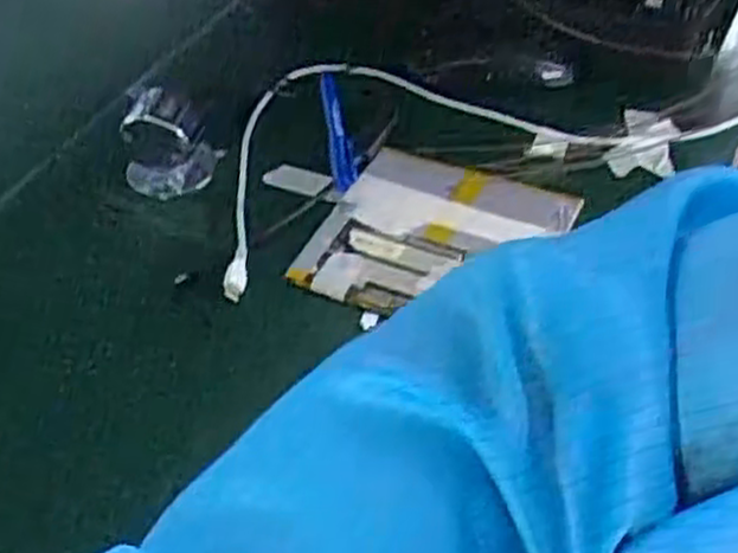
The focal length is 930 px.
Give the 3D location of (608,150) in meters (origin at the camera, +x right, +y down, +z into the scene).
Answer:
(0.146, -0.077, 0.568)

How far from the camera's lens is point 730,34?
609 mm

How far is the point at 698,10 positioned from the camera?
60.0 centimetres

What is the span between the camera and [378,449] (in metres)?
0.249

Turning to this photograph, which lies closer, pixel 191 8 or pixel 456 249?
pixel 456 249

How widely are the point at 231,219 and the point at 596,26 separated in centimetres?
26.7

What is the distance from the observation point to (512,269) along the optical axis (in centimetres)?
28.7

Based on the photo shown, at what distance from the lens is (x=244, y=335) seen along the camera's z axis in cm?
49.4

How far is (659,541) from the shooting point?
0.250 metres

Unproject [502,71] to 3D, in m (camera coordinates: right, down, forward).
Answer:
(0.086, -0.132, 0.598)

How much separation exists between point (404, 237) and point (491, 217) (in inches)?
2.04

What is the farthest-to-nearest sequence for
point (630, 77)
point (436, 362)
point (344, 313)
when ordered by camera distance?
point (630, 77), point (344, 313), point (436, 362)

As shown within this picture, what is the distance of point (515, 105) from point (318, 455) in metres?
0.413

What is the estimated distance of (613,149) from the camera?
568 mm

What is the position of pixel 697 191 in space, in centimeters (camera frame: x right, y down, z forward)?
(10.2, -2.6, 28.7)

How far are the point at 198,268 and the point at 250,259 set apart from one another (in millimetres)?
29

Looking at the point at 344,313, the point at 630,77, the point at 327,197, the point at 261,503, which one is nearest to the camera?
the point at 261,503

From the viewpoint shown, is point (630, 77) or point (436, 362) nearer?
point (436, 362)

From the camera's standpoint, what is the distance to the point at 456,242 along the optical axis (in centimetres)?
51.6

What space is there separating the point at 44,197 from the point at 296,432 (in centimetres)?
35.5

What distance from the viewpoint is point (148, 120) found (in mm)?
544

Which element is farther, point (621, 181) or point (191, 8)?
point (191, 8)

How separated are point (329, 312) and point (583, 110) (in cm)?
24.8
